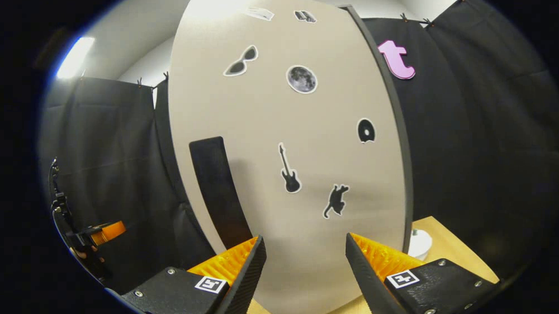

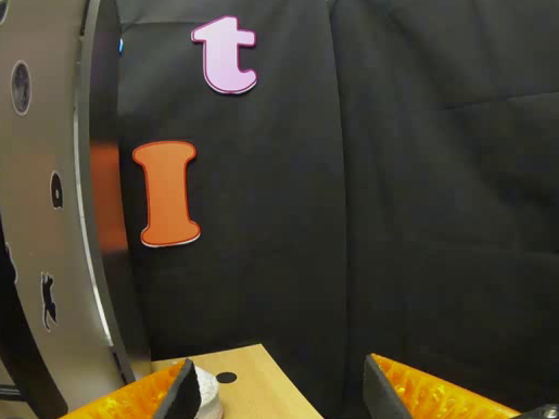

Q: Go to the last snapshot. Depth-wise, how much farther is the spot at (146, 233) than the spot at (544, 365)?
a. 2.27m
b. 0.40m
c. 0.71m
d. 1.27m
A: b
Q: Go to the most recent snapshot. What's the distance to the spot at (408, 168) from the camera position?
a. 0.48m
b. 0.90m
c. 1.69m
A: b
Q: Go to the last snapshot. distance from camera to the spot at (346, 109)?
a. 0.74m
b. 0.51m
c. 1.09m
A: c
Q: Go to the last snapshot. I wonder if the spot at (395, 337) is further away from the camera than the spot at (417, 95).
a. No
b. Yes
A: b
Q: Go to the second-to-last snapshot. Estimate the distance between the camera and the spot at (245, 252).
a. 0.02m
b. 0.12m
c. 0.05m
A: b
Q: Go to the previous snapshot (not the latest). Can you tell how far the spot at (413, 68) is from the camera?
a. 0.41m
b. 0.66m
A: b
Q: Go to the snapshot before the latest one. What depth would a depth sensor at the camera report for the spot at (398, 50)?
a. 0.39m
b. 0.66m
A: b
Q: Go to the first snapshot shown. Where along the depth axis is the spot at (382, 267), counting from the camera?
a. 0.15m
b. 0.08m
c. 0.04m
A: b
